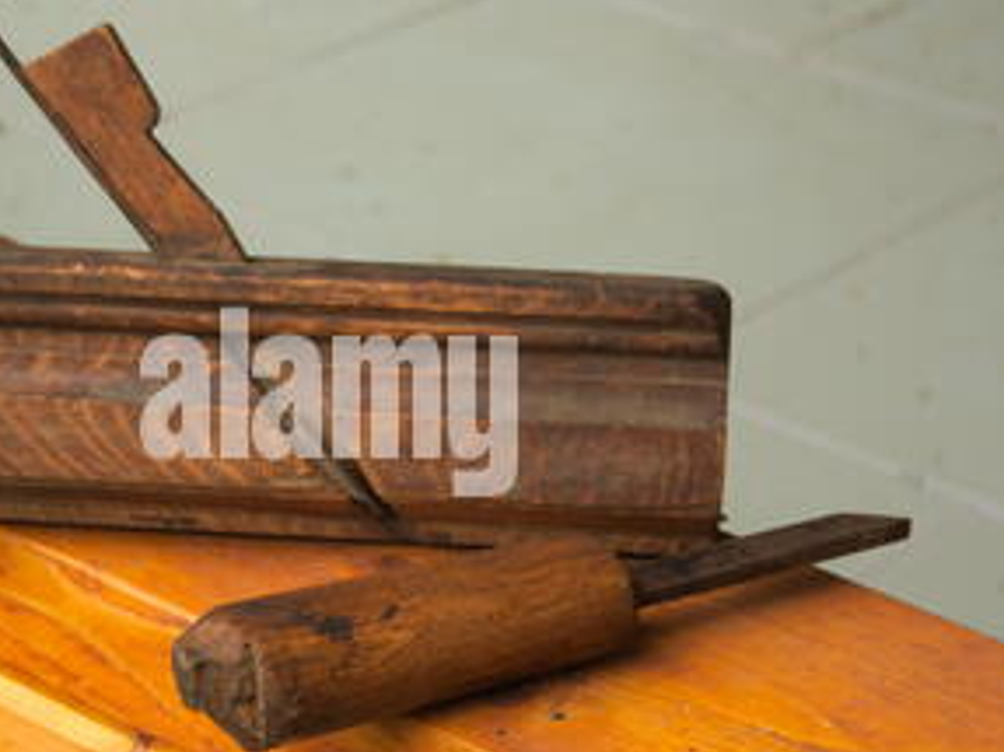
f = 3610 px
Q1. What's the z-distance of pixel (x=432, y=288) from the camera, in centimeters?
A1. Depth: 97.9 cm.

Q2. Camera-to-wooden molding plane at (x=82, y=393) range, in centimeters?
A2. Its depth is about 98.6 cm.

Q3. What distance is the wooden chisel from the camera at, in centimeters?
A3. It's roughly 92.6 cm from the lens.

Q4. What's the range from the camera to pixel (x=711, y=320), in centimeters?
A4. Around 97.7 cm.

